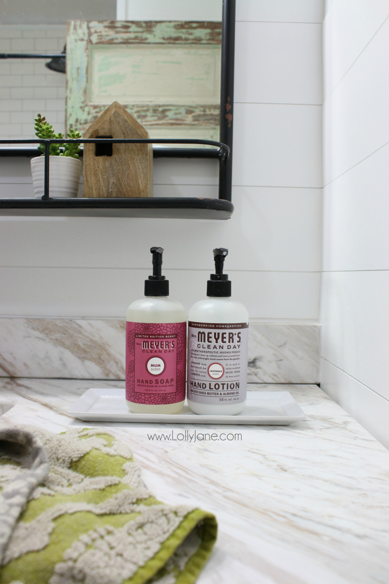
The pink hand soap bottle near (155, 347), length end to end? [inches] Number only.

7.3

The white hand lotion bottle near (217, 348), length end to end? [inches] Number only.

7.4

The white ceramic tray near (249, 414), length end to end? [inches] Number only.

11.0

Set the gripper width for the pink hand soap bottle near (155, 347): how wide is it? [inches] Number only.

2.6

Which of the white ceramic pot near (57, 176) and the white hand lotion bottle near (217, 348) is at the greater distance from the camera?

white ceramic pot

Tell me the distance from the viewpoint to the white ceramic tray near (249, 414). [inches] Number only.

24.2

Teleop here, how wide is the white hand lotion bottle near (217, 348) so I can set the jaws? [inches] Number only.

2.7

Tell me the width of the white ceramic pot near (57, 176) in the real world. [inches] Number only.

2.5

